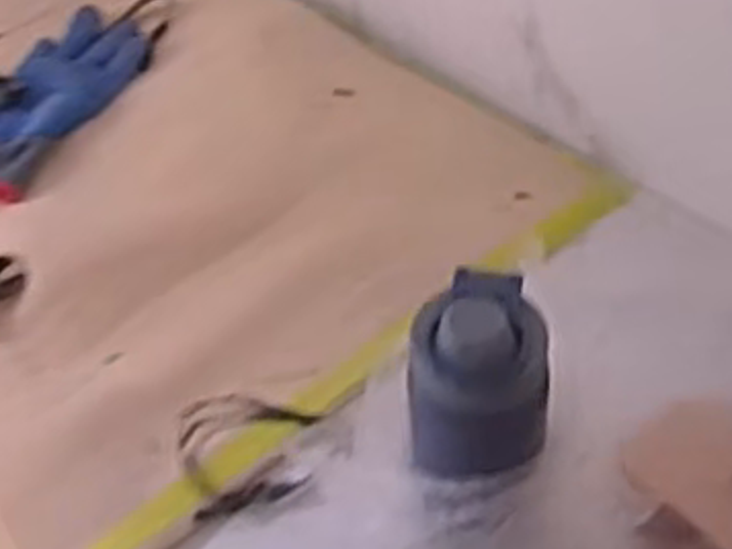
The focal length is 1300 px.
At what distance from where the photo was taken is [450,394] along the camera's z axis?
0.620 meters

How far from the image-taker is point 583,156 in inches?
42.79

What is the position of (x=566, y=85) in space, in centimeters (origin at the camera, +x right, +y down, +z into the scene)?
(16.8, -15.8, 107.1)

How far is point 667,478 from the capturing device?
814 mm

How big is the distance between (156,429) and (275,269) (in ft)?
0.526

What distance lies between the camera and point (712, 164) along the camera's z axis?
98.0cm

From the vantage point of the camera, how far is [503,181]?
105.7cm

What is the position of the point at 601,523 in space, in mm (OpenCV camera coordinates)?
(136, 144, 744)

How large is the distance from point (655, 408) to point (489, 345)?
0.916ft

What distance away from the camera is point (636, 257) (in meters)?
0.960

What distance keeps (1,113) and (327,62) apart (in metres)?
0.281

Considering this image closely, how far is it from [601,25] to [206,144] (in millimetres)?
342

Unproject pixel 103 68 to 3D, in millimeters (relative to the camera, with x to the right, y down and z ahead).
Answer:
(-230, -182, 1161)

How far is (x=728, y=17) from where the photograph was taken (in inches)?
35.04

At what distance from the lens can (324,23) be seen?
1206 millimetres

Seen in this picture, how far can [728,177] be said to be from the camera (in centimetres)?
97.2

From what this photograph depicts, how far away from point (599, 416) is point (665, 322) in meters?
0.113
